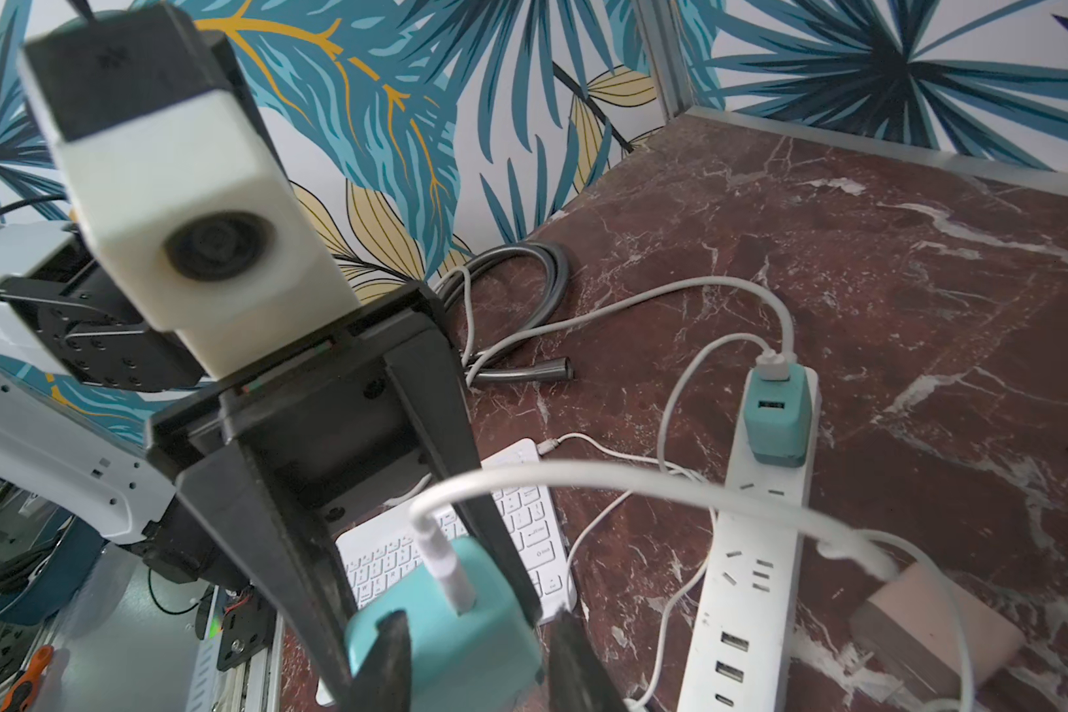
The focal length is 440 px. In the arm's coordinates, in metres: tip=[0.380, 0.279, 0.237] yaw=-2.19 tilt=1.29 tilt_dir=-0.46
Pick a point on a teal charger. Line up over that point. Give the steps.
Teal charger: at (476, 653)
Going straight down, the gripper lands at: (490, 641)
Error right in the picture ≈ -0.004 m
Error up in the picture ≈ -0.002 m
Picture right, in the arm's axes = (cos(yaw), sin(yaw)) = (cos(-2.19), sin(-2.19)) = (-0.580, -0.814)
Picture up, in the arm's axes = (-sin(yaw), cos(yaw)) = (0.814, -0.580)
Move = error right * picture right + error up * picture up = -0.004 * (-0.580, -0.814) + (-0.002) * (0.814, -0.580) = (0.001, 0.004) m
Target = tip + move = (0.380, 0.279) + (0.001, 0.004) = (0.381, 0.283) m
Length of the move = sqrt(0.001^2 + 0.004^2) = 0.004 m
Already lined up (within 0.02 m)? 0.004 < 0.02, so yes
